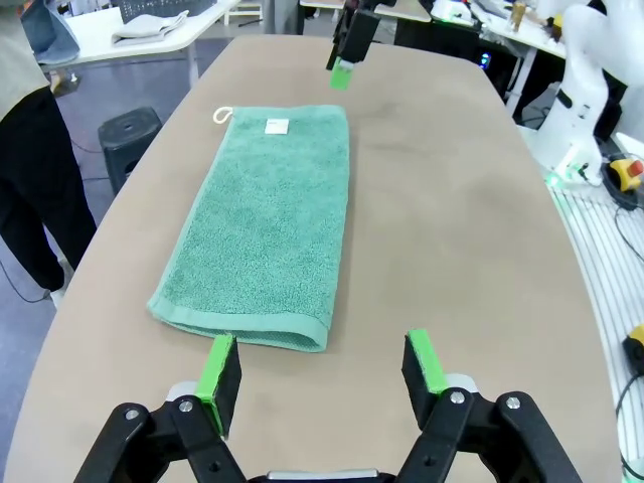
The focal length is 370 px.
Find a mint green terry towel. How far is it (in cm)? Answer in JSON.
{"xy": [254, 267], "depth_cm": 35.8}
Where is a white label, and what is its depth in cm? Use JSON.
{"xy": [276, 126], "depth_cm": 51.6}
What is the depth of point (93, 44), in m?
0.799
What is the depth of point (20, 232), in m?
0.867
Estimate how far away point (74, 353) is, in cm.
28.4
